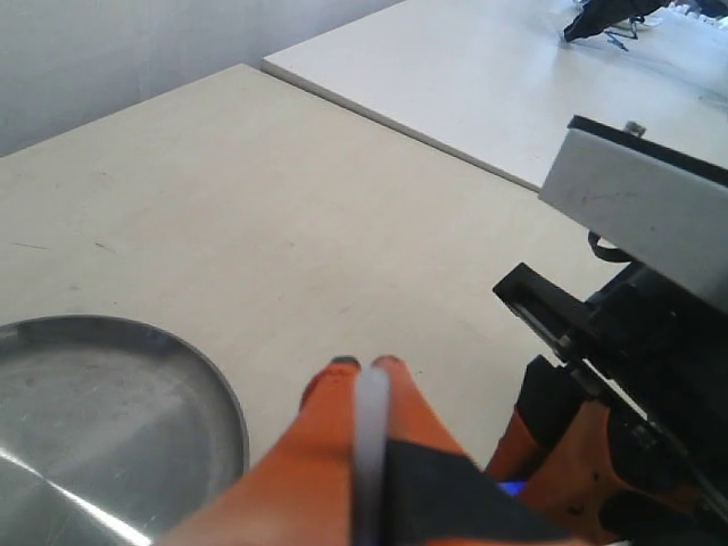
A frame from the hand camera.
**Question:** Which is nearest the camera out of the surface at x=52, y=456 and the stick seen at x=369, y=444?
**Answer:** The stick seen at x=369, y=444

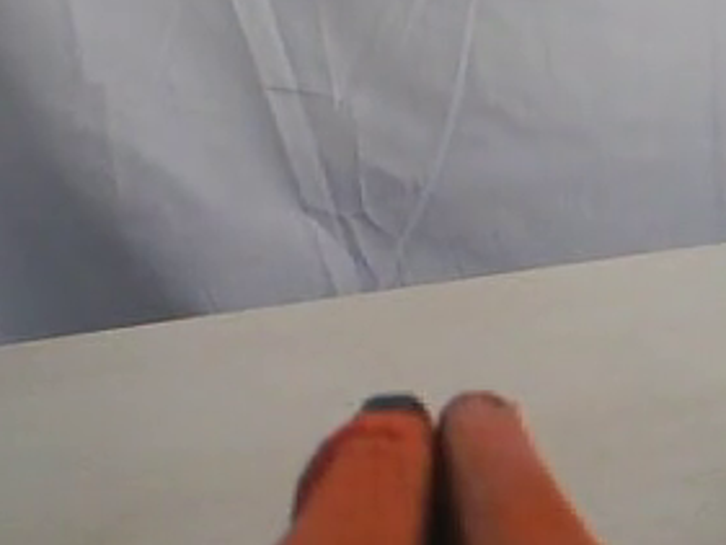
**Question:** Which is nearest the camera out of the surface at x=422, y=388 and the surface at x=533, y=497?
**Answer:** The surface at x=533, y=497

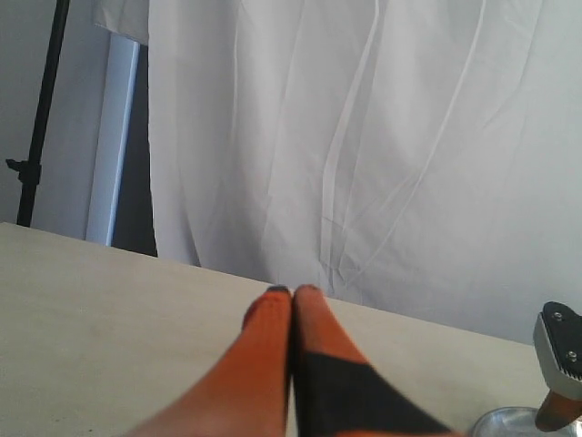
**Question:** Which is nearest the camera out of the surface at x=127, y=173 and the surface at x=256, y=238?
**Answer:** The surface at x=256, y=238

